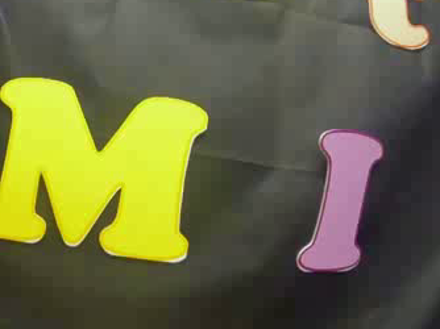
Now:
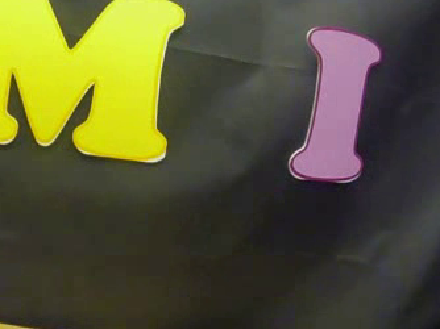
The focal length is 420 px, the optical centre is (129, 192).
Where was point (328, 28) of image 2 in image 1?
[338, 130]
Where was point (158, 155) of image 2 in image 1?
[180, 256]
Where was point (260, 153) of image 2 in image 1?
[272, 250]
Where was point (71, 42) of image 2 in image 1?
[99, 145]
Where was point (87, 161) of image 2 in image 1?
[112, 260]
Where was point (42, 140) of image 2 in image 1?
[70, 240]
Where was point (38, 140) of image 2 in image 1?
[66, 240]
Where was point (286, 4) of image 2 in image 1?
[298, 102]
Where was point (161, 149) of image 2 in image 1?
[183, 250]
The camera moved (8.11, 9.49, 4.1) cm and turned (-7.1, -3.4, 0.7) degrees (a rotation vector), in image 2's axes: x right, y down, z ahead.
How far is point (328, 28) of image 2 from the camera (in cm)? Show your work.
Match in image 1: (338, 130)
Lens distortion: too large to triangulate
Depth by eye ≈ 62.9 cm
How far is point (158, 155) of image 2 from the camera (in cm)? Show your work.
Match in image 1: (180, 256)
Lens distortion: too large to triangulate
Depth by eye ≈ 66.1 cm
